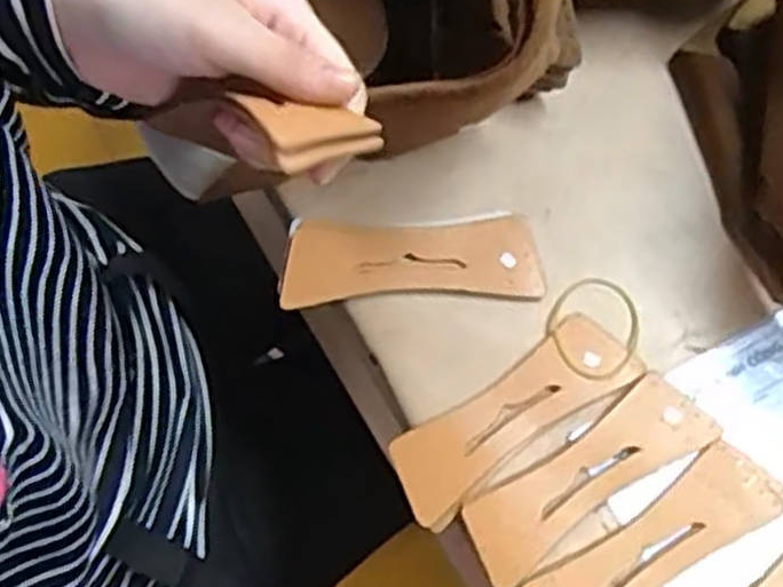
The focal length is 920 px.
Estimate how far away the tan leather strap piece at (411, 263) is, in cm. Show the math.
Endpoints: (283, 268), (538, 256)
Physical size ≈ 13.0 cm
Apparent size = √((538 − 283)² + (268 − 256)²) = 255 px
Distance = focal length × physical size / apparent size = 920 × 13.0 / 255 = 46.9 cm
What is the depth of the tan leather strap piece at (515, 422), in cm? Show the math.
Endpoints: (406, 497), (611, 332)
Physical size ≈ 12.7 cm
Apparent size = √((611 − 406)² + (497 − 332)²) = 263 px
Distance = focal length × physical size / apparent size = 920 × 12.7 / 263 = 44.4 cm
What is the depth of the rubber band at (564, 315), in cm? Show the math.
Endpoints: (594, 277), (594, 382)
Physical size ≈ 5.2 cm
Apparent size = 382 − 277 = 105 px
Distance = focal length × physical size / apparent size = 920 × 5.2 / 105 = 45.6 cm
